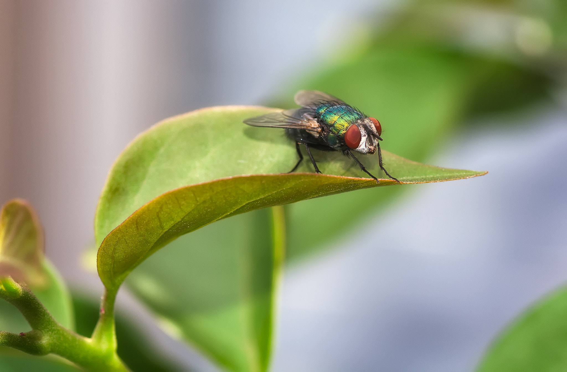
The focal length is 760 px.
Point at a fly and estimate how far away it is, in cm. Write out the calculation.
Pixel: (326, 128)
Edges: (244, 121), (379, 142)
Span in pixels = sqrt((379 - 244)^2 + (142 - 121)^2) = 137 px
Real span ≈ 1.0 cm
Depth = focal length * real span / span in pixels = 760 * 1.0 / 137 = 5.5 cm
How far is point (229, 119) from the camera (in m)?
0.048
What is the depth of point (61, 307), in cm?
5.3
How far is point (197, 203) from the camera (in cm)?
4.2
